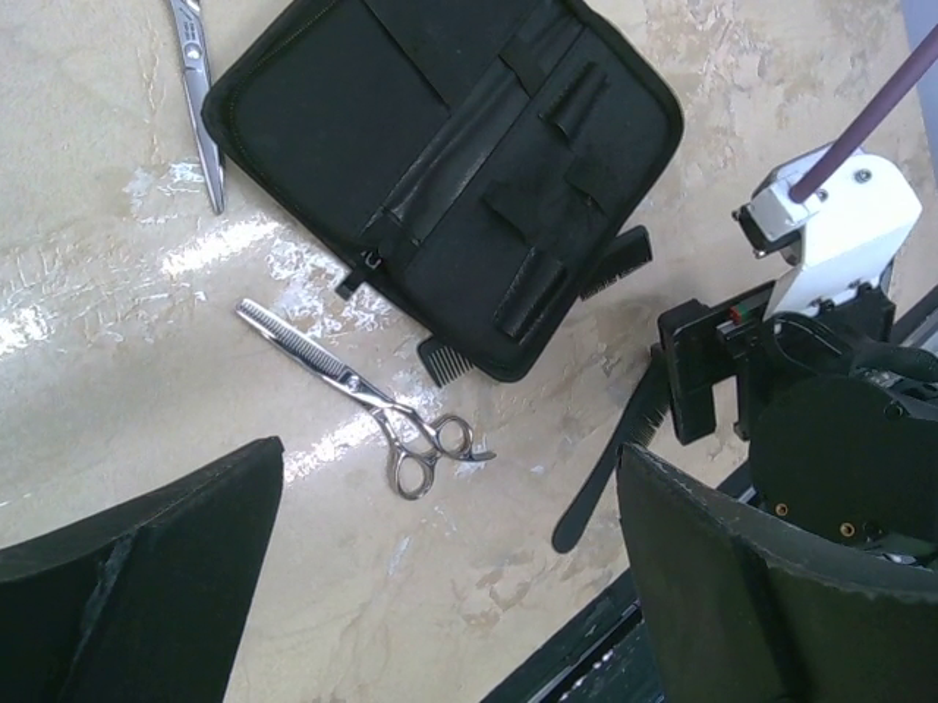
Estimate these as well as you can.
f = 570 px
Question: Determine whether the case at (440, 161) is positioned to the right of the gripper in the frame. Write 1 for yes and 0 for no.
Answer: 0

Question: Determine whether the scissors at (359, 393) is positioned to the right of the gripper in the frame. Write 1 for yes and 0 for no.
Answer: 0

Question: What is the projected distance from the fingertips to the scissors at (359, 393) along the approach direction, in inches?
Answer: The approach-axis offset between the TCP and the scissors at (359, 393) is 4.3 inches.

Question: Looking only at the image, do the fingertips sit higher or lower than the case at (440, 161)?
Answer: The fingertips are lower in the image.

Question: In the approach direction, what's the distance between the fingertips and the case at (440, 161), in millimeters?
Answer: For the fingertips to be even with the case at (440, 161), the arm must advance 203 millimeters.

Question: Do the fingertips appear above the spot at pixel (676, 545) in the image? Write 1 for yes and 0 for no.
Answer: 1.

